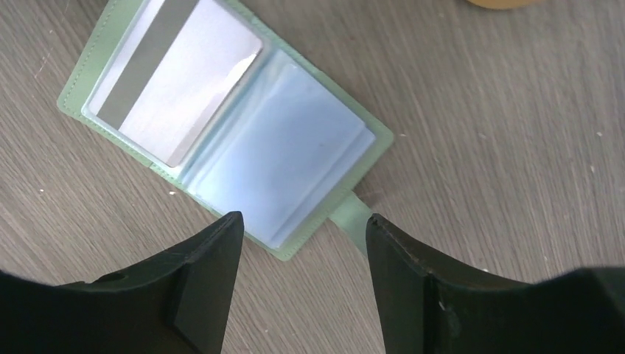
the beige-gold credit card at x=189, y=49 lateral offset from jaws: 5.7 centimetres left.
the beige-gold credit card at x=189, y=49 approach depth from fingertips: 7.2 centimetres.
